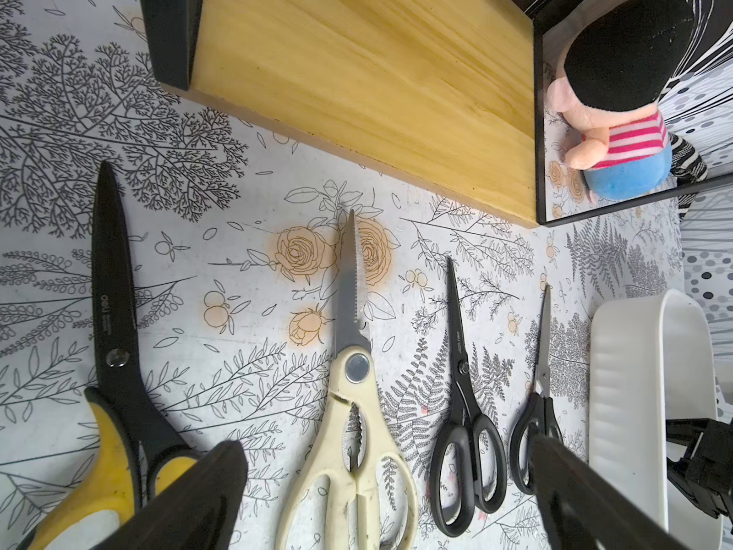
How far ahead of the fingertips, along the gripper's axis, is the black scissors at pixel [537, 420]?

4.8 inches

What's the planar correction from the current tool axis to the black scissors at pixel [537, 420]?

5.2 inches right, 5.3 inches down

